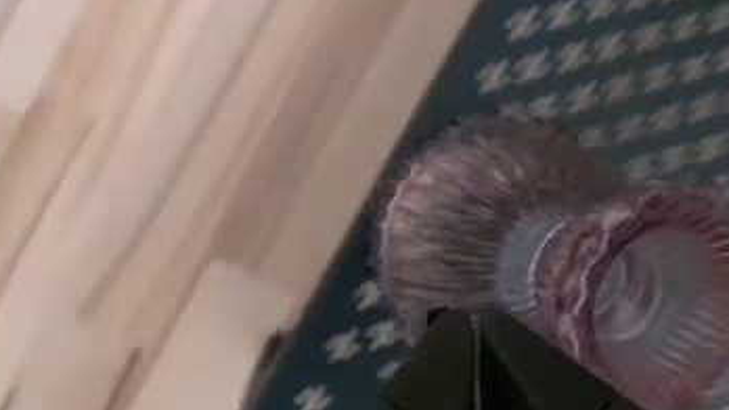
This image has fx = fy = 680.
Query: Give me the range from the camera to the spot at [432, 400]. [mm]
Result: Maybe 72 millimetres.
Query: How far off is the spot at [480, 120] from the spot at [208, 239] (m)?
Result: It comes to 0.167 metres.
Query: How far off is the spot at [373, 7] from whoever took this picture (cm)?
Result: Roughly 30.7 centimetres.
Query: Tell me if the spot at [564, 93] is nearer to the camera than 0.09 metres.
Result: No.
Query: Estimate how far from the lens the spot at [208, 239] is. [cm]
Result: Close to 30.7 centimetres.
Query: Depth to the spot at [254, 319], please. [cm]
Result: Approximately 31.0 centimetres.
